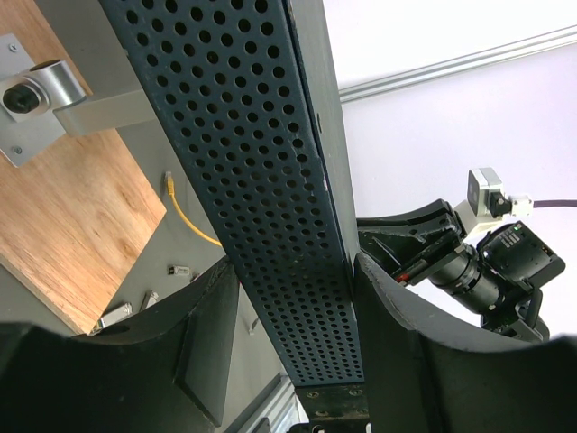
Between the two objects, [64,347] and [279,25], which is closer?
[64,347]

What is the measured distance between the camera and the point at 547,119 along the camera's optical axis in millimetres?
870

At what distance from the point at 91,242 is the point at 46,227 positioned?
54mm

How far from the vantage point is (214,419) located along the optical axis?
0.094 m

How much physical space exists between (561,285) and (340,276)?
3.215ft

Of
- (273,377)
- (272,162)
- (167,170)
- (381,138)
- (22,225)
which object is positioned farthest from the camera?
(381,138)

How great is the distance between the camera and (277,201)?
0.112 metres

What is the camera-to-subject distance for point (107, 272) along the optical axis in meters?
0.410

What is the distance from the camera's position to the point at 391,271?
16.36 inches

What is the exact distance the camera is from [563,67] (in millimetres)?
864

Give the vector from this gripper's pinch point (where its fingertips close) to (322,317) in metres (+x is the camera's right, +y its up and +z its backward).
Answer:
(0.011, -0.024, -0.001)

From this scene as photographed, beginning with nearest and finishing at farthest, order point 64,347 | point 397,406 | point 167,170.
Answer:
1. point 64,347
2. point 397,406
3. point 167,170

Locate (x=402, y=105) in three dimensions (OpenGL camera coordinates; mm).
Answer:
(292, 296, -936)

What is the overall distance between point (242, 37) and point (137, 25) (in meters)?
0.025

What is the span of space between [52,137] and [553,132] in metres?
1.038

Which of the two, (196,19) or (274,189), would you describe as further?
(274,189)

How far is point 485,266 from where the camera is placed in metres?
0.406

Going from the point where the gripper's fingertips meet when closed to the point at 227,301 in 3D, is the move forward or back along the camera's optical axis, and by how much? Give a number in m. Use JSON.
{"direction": "back", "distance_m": 0.033}

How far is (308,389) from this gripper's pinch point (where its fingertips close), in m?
0.086

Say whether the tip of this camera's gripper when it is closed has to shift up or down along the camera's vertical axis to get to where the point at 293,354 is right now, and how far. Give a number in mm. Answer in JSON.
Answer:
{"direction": "down", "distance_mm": 47}

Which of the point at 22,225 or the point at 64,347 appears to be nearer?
the point at 64,347

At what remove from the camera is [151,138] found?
0.552 metres

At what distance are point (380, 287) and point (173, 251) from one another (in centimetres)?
50.3

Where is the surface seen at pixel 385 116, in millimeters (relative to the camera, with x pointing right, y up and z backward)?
(248, 269, -943)

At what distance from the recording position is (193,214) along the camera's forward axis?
0.635 metres

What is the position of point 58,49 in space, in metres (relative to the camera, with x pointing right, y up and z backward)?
(-0.269, 0.192, -0.398)

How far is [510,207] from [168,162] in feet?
1.621
